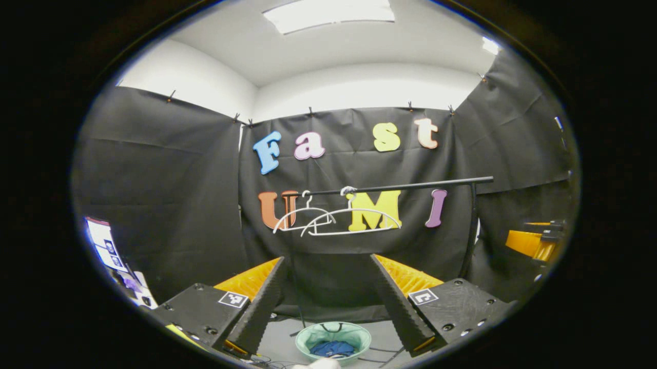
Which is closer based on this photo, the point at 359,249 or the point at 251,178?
the point at 359,249

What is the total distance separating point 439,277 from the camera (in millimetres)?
763

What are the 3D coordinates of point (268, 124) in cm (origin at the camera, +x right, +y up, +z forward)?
(-46.6, 56.7, 113.9)

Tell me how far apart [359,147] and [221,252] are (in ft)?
4.001

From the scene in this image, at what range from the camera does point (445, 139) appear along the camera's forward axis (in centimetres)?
83.9

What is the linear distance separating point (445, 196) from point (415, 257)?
477mm

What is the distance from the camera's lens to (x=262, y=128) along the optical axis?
3.763 feet

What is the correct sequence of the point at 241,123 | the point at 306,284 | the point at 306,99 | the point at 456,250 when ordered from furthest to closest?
1. the point at 306,99
2. the point at 241,123
3. the point at 306,284
4. the point at 456,250

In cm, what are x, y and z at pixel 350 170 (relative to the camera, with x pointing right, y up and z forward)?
(14.3, 12.5, 101.9)

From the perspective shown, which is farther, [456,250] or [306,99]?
[306,99]

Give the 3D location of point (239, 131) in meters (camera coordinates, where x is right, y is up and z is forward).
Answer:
(-0.718, 0.527, 1.124)

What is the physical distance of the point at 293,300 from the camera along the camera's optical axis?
98.9cm

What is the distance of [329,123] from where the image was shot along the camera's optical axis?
1.077 m

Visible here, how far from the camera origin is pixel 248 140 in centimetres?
115.0

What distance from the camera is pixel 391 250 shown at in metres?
0.897

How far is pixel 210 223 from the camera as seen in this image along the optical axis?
2.699 feet

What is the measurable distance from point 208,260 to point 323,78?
7.541 ft

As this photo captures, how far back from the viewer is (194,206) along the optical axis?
739 millimetres

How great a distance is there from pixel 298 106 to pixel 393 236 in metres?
1.668

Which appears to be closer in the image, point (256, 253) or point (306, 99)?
point (256, 253)

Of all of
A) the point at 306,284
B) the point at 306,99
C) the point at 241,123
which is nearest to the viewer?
the point at 306,284

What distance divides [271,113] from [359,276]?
78.54 inches

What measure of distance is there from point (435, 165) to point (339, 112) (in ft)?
2.542
